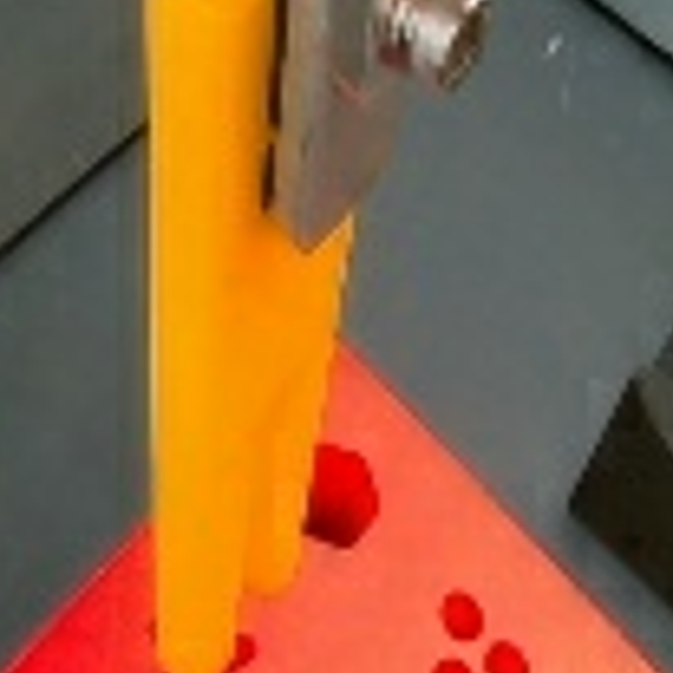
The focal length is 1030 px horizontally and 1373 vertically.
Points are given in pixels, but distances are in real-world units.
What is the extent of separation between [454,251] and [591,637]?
185 millimetres

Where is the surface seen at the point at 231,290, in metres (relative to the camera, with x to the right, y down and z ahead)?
(-0.016, -0.005, 0.151)

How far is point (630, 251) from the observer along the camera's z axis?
0.540 metres

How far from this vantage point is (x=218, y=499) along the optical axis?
18.7 cm

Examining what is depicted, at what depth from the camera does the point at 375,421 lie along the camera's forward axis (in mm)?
407

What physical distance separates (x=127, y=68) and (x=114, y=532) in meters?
0.188

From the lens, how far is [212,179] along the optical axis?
13.4cm

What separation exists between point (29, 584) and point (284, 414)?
0.242m

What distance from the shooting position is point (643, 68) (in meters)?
0.610

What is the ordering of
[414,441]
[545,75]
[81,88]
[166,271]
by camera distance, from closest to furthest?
1. [166,271]
2. [414,441]
3. [81,88]
4. [545,75]

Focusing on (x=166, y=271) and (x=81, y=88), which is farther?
(x=81, y=88)

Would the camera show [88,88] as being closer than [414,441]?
No

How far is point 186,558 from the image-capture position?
197 millimetres

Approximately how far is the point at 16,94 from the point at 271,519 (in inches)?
11.85

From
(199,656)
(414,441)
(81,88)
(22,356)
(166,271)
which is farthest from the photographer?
(81,88)

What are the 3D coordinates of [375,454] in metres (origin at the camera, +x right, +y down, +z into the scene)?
(0.014, 0.034, 0.400)

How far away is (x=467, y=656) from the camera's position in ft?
1.203

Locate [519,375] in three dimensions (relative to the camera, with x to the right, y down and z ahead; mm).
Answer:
(83, 14, 491)

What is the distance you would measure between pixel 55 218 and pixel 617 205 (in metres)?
0.289

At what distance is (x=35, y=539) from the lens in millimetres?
413

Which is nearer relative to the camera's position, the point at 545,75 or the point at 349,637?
the point at 349,637

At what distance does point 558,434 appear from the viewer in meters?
0.479
